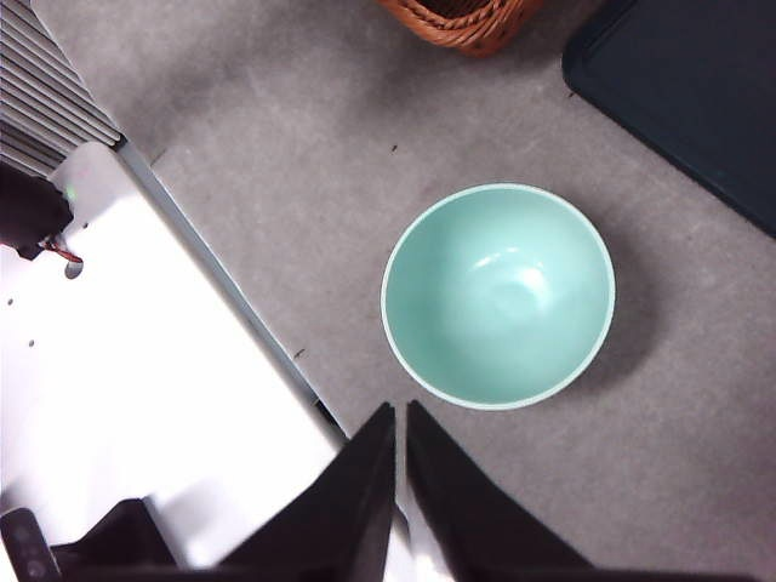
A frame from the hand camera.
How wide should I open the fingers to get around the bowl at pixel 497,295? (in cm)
11.1 cm
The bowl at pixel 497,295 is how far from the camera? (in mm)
327 mm
